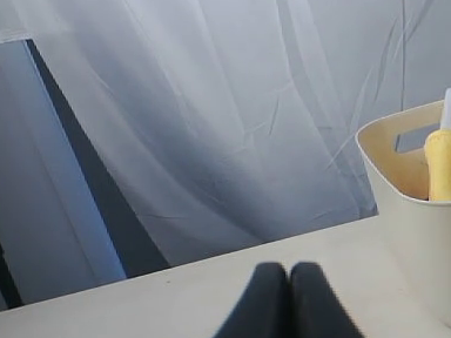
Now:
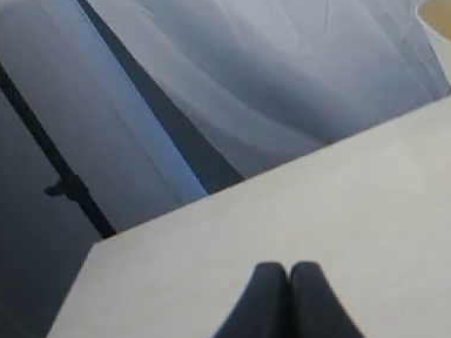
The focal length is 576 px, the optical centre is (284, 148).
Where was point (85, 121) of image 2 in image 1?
[13, 175]
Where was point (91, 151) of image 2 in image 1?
[12, 206]
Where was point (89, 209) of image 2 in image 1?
[0, 270]
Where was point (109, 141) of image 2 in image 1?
[35, 199]
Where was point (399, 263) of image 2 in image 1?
out of view
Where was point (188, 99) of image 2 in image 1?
[126, 171]
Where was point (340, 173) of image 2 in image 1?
hidden
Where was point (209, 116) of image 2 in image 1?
[144, 191]
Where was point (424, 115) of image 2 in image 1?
[350, 230]
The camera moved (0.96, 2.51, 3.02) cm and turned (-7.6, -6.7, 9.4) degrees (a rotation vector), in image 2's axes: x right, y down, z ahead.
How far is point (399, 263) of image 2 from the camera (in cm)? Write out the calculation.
In image 1: out of view, so can't triangulate
Estimated depth ~ 50.2 cm
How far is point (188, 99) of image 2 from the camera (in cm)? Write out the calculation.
In image 1: (126, 171)
Lens distortion: small
With the camera's turn undone = (126, 171) rotated by (7.6, 6.7, -9.4) degrees = (196, 115)
Shift in y = 115 - 99 = 16 px
Pixels from centre = 115 - 148 = -33 px
Depth = (focal length * move down - pixels from centre * move ahead) / shift = (576 * 2.51 - (-33) * 3.02) / 16 = (1445.76 - (-99.66)) / 16 = 1545.42 / 16 = 96.6 cm
